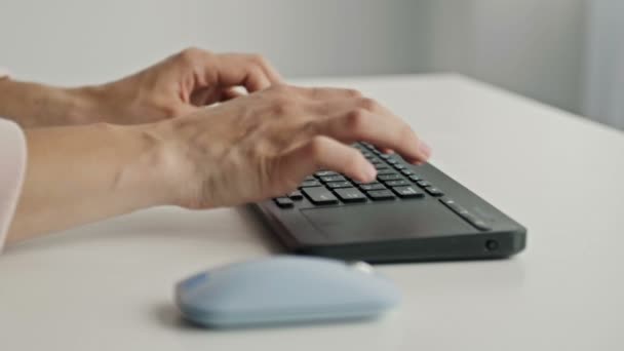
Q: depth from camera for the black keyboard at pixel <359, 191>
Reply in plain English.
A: 952 millimeters.
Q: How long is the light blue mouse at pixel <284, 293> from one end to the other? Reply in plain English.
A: I'd say 101 millimeters.
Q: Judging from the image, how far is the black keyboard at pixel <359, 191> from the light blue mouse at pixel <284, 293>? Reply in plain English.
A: That's roughly 198 millimeters.
